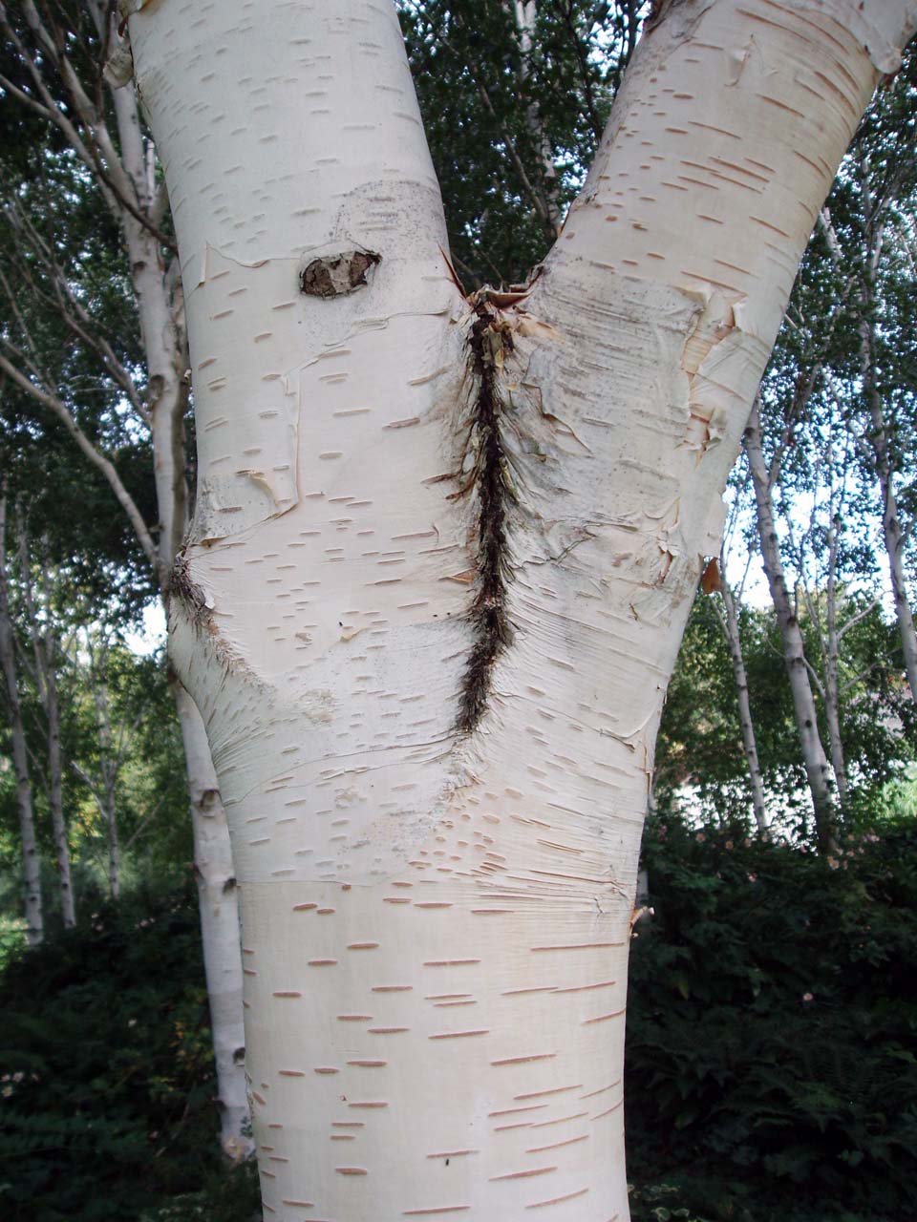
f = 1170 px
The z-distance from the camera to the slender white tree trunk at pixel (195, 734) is 3.1 m.
